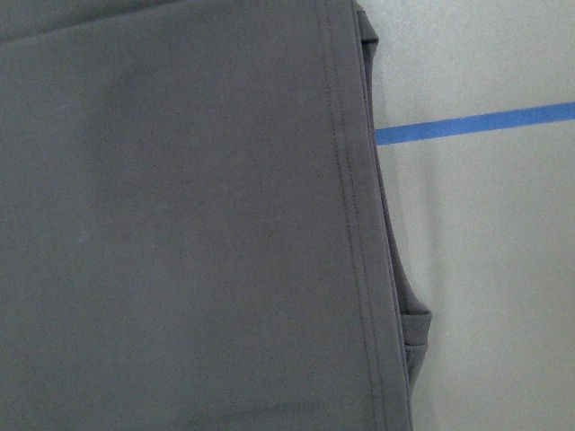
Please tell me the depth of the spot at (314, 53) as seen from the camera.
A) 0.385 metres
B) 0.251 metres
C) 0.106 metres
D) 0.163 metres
B) 0.251 metres
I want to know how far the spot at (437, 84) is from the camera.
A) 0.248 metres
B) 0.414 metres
A) 0.248 metres
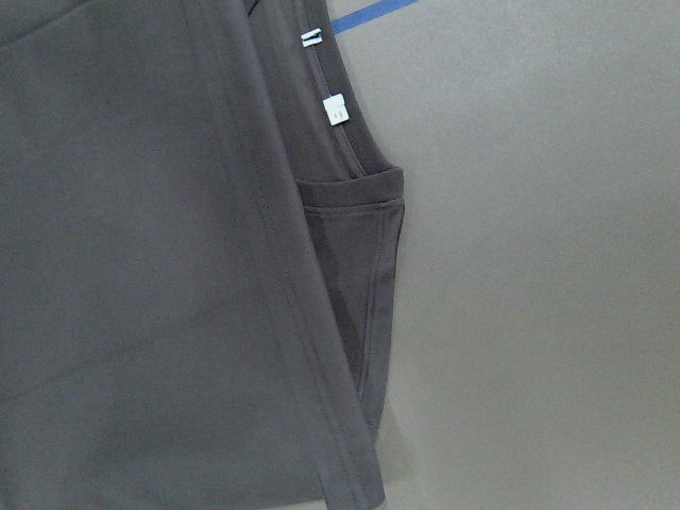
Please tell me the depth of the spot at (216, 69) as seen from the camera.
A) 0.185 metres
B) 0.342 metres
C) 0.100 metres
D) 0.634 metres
B) 0.342 metres
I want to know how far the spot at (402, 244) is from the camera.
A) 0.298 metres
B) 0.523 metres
A) 0.298 metres
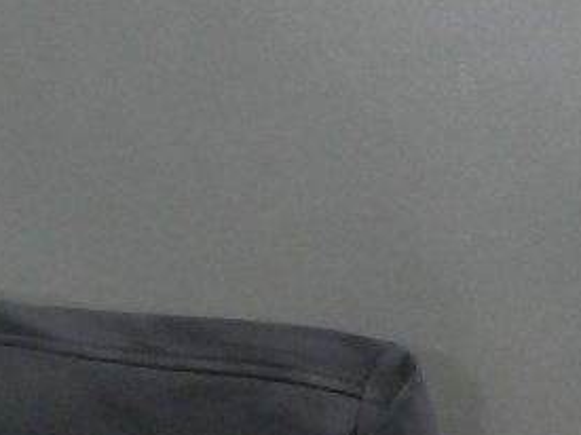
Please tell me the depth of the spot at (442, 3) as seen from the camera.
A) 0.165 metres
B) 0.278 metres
B) 0.278 metres
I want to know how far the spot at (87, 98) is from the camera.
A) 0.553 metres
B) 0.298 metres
B) 0.298 metres
